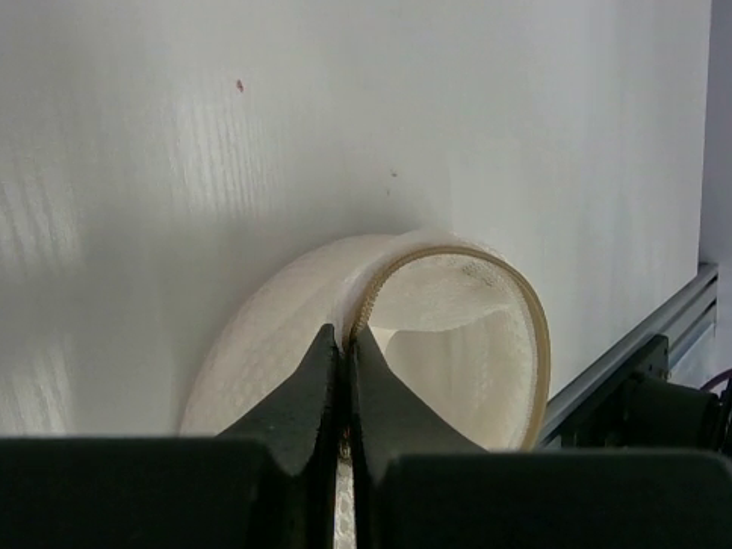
Between the spot at (20, 53) and the bag at (460, 336), which is at greater depth?
Answer:
Looks like the bag at (460, 336).
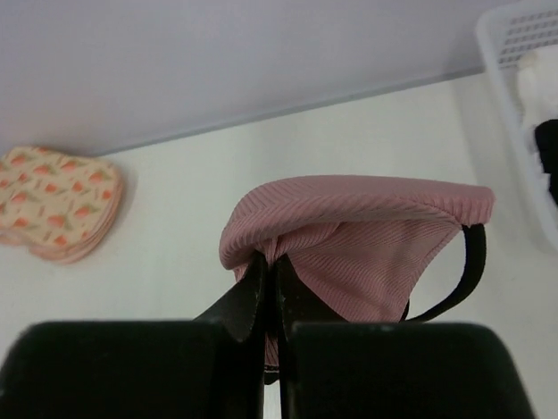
Between the spot at (328, 159) and the bra at (366, 247), which is at greater depth?
Answer:
Looks like the spot at (328, 159).
